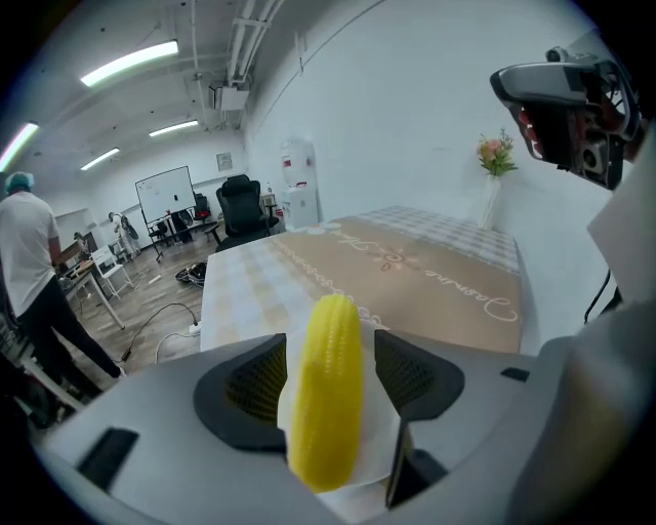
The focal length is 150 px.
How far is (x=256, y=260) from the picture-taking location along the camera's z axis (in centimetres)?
35.6

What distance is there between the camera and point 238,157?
392.7 cm

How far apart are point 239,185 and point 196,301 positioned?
1.36m

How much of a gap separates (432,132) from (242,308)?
3.148 feet

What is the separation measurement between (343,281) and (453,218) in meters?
0.64

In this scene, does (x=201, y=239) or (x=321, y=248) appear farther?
(x=201, y=239)

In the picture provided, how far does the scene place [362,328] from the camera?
0.17 metres

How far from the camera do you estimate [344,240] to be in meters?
0.42

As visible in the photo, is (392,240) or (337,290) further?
(392,240)

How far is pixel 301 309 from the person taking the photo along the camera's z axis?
21.5 centimetres

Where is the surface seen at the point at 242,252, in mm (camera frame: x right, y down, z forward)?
(-250, -21, 407)

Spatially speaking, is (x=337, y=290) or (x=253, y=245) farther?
(x=253, y=245)

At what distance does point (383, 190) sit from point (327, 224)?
0.55 metres

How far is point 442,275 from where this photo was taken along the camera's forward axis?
0.25 m

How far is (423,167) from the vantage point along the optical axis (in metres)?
0.62

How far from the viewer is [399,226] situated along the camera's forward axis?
0.51 m

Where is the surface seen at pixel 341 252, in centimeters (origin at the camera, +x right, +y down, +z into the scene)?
(2.9, -1.7, 36.2)

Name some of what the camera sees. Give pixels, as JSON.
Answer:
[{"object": "plate", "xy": [381, 450]}, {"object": "corn cob", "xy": [326, 390]}]
